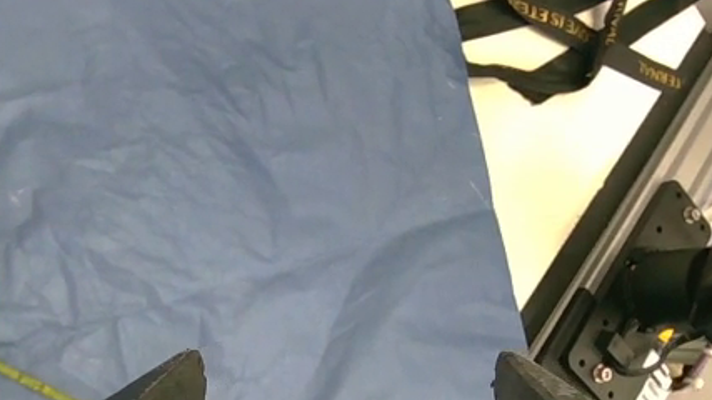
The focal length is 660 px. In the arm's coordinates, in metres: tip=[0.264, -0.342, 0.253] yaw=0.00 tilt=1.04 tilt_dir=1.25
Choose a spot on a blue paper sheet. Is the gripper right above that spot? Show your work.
Blue paper sheet: at (139, 122)
Going straight down, the gripper lands at: (147, 349)
Offset right in the image: about -0.008 m
Offset up in the image: about 0.125 m
Image right, in the arm's axes = (cos(yaw), sin(yaw)) = (cos(0.00), sin(0.00)) = (1.000, 0.000)
Image up, in the arm's axes = (-sin(yaw), cos(yaw)) = (0.000, 1.000)
Move = offset right * image right + offset up * image up = -0.008 * (1.000, 0.000) + 0.125 * (0.000, 1.000) = (-0.008, 0.125) m
Target = tip + move = (0.264, -0.342) + (-0.008, 0.125) = (0.256, -0.217) m
Length of the move = sqrt((-0.008)^2 + 0.125^2) = 0.125 m
Lined up (within 0.02 m)? 0.125 >= 0.02, so no
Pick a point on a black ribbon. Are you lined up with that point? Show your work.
Black ribbon: at (549, 10)
Going straight down, the gripper lands at: (147, 349)
Offset right in the image: about 0.288 m
Offset up in the image: about 0.256 m
Image right, in the arm's axes = (cos(yaw), sin(yaw)) = (cos(0.00), sin(0.00)) = (1.000, 0.000)
Image up, in the arm's axes = (-sin(yaw), cos(yaw)) = (0.000, 1.000)
Move = offset right * image right + offset up * image up = 0.288 * (1.000, 0.000) + 0.256 * (0.000, 1.000) = (0.288, 0.256) m
Target = tip + move = (0.264, -0.342) + (0.288, 0.256) = (0.552, -0.086) m
Length of the move = sqrt(0.288^2 + 0.256^2) = 0.385 m
Lined up (within 0.02 m)? 0.385 >= 0.02, so no
